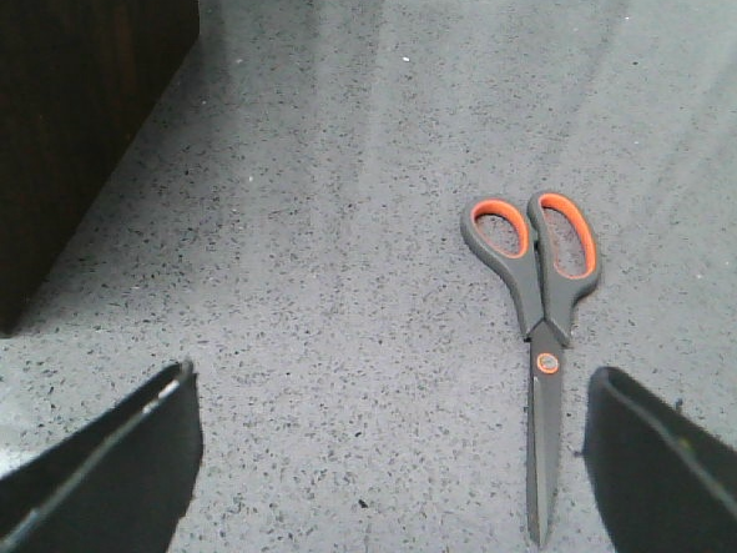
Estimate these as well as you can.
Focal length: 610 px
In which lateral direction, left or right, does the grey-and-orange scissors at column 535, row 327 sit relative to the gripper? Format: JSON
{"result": "right"}
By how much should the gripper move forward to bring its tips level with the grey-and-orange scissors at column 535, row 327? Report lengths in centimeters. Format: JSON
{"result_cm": 17.2}
